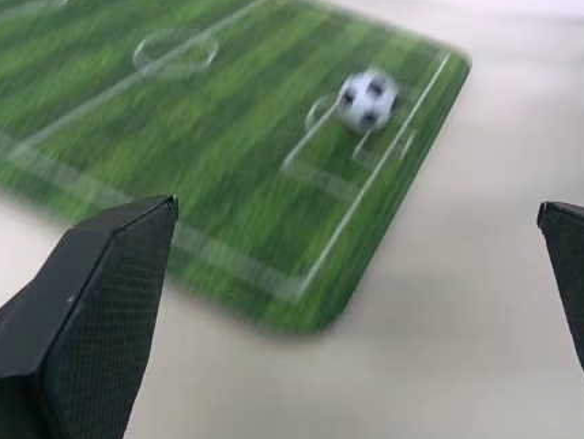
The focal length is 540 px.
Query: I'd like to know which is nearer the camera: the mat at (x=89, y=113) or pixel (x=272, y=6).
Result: mat at (x=89, y=113)
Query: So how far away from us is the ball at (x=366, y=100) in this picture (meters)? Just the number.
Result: 0.216
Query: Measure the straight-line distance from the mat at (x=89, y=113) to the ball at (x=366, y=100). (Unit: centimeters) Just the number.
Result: 10.6
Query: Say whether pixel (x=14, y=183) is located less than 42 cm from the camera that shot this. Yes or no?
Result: Yes
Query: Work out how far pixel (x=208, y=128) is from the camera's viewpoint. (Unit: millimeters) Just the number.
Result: 199
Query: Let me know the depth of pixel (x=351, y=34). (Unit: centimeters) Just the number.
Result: 27.1
